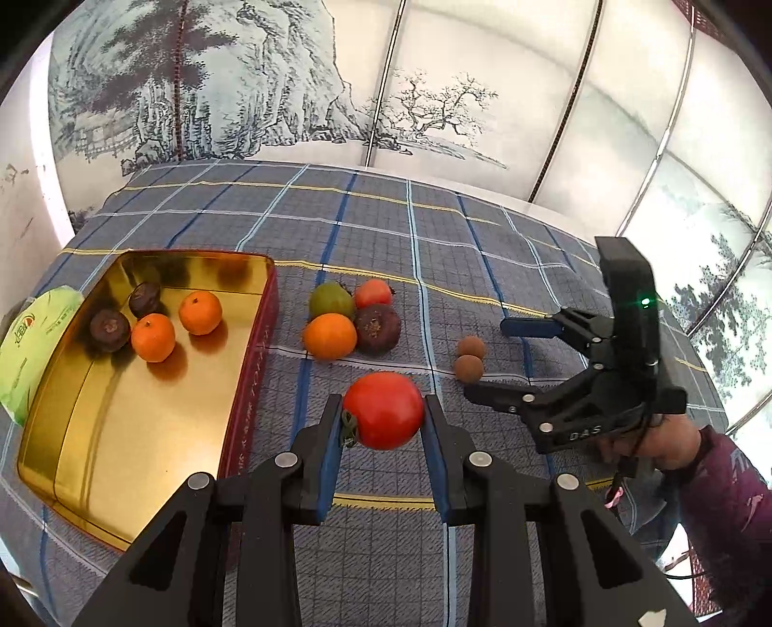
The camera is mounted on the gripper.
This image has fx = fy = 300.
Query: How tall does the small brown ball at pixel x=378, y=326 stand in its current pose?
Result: approx. 0.030 meters
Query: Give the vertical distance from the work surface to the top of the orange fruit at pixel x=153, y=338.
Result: approx. 0.035 meters
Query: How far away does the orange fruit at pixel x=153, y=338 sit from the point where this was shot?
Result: approx. 0.178 meters
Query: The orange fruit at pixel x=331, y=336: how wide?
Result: approx. 0.040 meters
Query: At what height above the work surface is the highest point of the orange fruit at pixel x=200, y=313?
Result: approx. 0.032 meters
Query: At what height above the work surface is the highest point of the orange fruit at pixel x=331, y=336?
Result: approx. 0.034 meters
